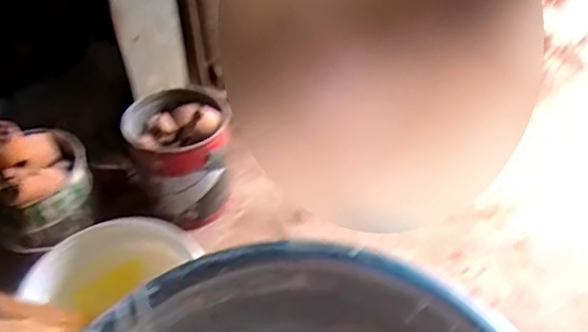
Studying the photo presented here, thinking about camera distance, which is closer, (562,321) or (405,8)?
(562,321)

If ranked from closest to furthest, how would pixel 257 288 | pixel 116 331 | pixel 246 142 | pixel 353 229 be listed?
pixel 116 331 < pixel 257 288 < pixel 353 229 < pixel 246 142

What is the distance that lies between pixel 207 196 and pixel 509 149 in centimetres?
92.2

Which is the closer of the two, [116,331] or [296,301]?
[116,331]

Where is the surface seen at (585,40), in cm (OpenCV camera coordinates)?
(122.9, -53.0, 243.7)

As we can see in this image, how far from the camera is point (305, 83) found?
2.150m

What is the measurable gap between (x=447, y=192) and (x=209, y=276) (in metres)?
1.207

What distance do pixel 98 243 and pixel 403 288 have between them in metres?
0.490

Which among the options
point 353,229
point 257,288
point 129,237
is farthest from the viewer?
point 353,229

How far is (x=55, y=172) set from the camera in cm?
154.4

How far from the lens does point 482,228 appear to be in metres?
1.674

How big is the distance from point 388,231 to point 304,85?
2.236 feet

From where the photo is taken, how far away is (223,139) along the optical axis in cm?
162.3

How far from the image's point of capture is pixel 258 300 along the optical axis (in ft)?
2.446

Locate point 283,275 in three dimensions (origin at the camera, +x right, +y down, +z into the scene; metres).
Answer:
(-0.013, 0.136, 0.717)

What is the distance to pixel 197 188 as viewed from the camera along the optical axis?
1626mm

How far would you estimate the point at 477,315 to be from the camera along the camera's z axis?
2.102 ft

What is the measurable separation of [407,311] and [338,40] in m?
1.613

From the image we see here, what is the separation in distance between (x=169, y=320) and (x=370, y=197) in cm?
119.8

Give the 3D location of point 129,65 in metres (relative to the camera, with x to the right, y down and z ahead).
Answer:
(-0.459, -0.281, 1.614)

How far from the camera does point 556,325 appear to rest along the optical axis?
5.023ft

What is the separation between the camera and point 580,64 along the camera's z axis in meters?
2.340

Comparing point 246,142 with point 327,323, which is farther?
point 246,142
